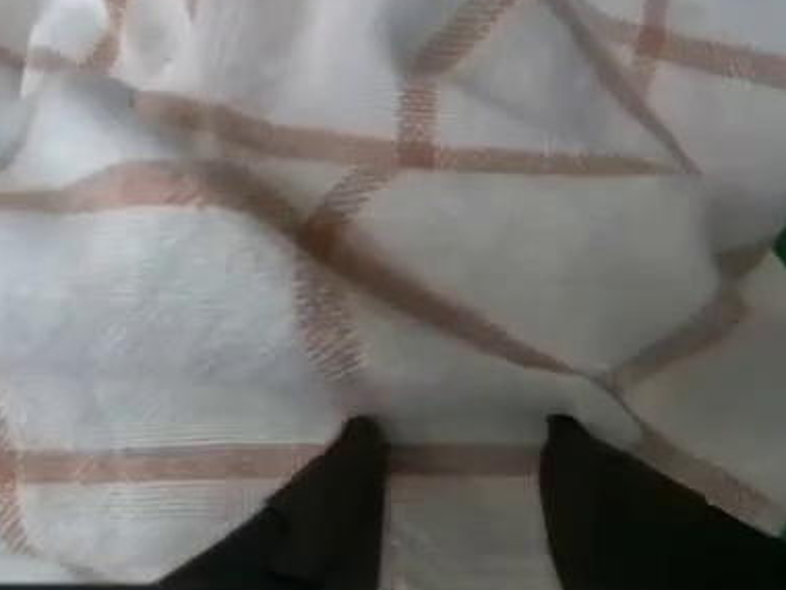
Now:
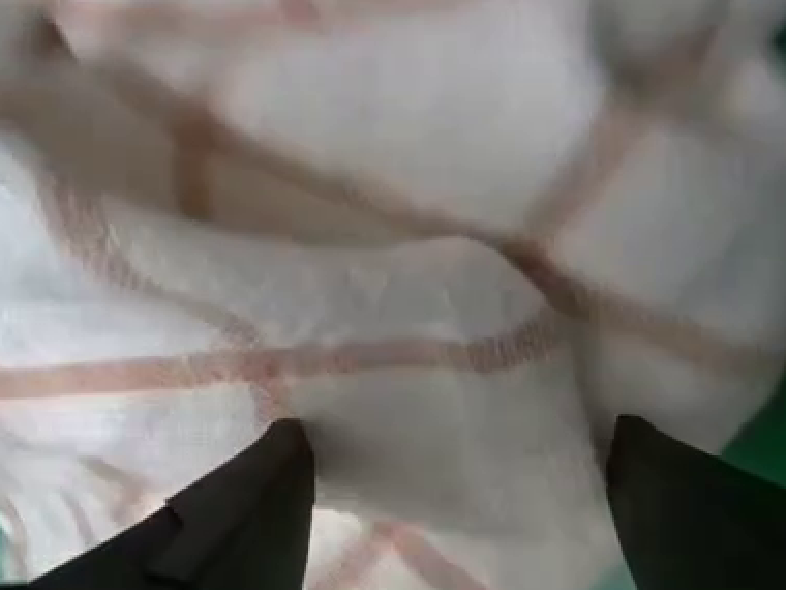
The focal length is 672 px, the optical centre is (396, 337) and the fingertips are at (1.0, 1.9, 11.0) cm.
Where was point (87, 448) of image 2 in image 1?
[116, 549]
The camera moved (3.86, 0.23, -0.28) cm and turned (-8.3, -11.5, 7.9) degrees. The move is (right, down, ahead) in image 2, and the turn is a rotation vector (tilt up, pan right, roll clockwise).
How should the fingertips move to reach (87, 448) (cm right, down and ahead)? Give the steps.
Match in image 1: (116, 549)
Lens distortion: small
With the camera's turn undone = (116, 549) rotated by (8.3, 11.5, -7.9) degrees = (293, 461)
Shift in x = 293 - 87 = 206 px
Pixels from centre = 293 - 396 = -103 px
Depth = (focal length * move right - pixels from centre * move ahead) / shift = (672 * 3.86 - (-103) * (-0.28)) / 206 = (2593.92 - 28.84) / 206 = 2565.08 / 206 = 12.5 cm
Right of the camera = (x - centre x) * depth / focal length = (87 - 396) * 12.5 / 672 = -5.7 cm
Down from the camera = (y - centre y) * depth / focal length = (448 - 337) * 12.5 / 672 = 2.1 cm
Offset = (right, down, depth) - fingertips = (-5.7, 2.1, 12.5) - (1.0, 1.9, 11.0) = (-6.7, 0.2, 1.5) cm
Would the fingertips close on that exact spot? no
